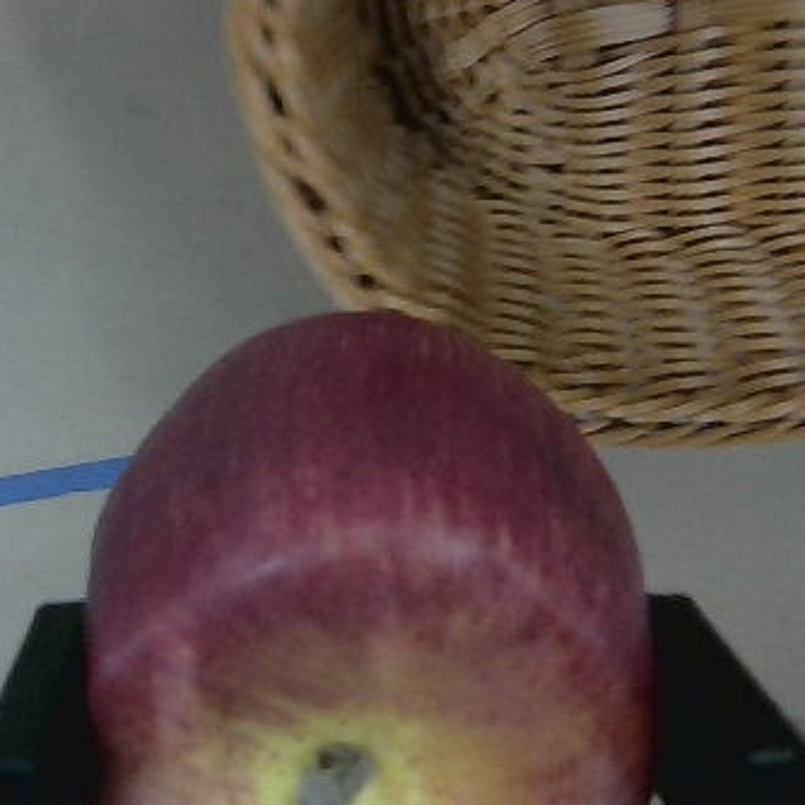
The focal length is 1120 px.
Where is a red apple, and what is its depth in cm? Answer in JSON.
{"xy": [365, 606], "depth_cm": 12.5}
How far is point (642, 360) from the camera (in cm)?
30.1
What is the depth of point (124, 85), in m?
0.33
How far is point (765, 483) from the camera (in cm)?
37.0
